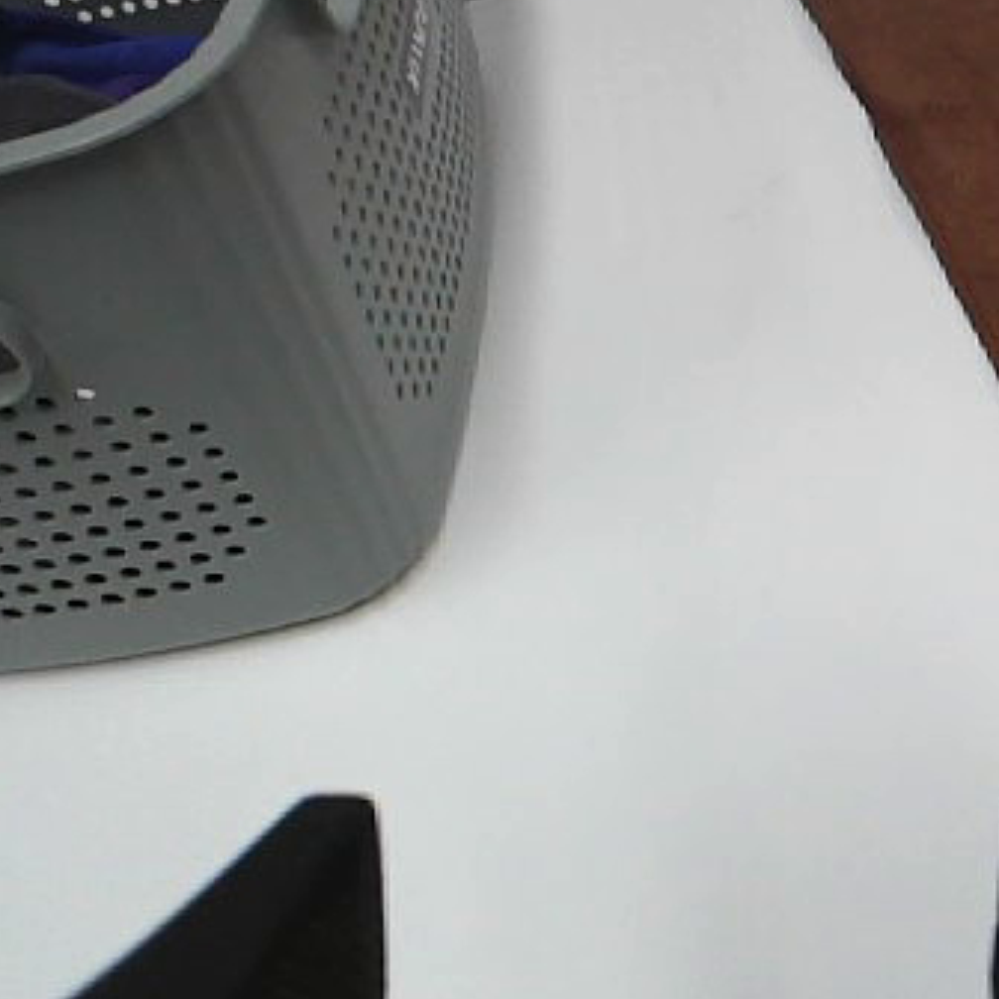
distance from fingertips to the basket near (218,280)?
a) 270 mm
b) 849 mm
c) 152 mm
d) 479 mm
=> a
